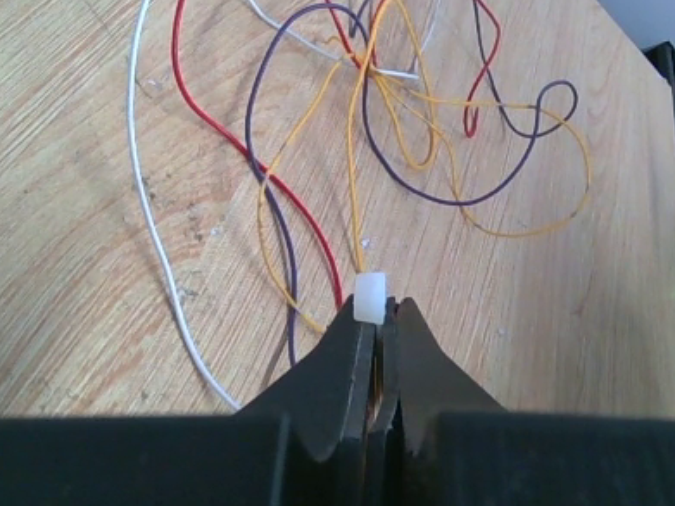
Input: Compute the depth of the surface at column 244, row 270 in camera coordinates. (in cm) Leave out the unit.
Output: 23.2
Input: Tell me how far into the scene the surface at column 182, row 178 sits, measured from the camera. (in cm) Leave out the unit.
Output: 23.0
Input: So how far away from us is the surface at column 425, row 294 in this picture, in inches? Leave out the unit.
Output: 11.3
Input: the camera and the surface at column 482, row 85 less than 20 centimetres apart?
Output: no
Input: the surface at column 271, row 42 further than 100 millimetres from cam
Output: yes
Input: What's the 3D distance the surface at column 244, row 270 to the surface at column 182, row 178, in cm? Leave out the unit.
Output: 3.7
